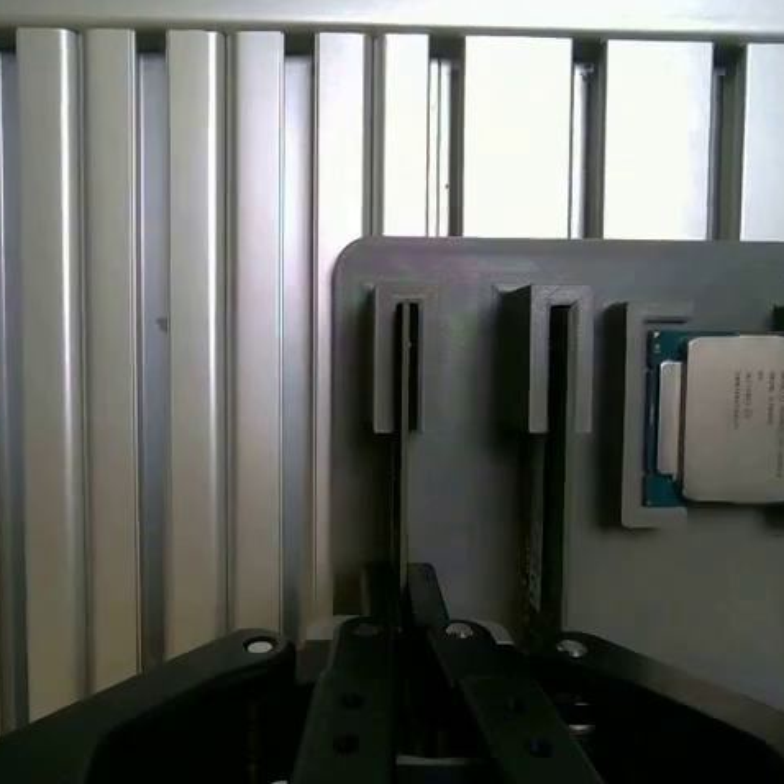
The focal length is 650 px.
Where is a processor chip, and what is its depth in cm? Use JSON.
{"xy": [753, 415], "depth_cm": 16.0}
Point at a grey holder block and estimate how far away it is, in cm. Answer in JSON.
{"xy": [478, 538], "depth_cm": 17.4}
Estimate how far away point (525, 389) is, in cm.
15.2
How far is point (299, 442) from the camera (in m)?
0.180
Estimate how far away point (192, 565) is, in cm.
18.0
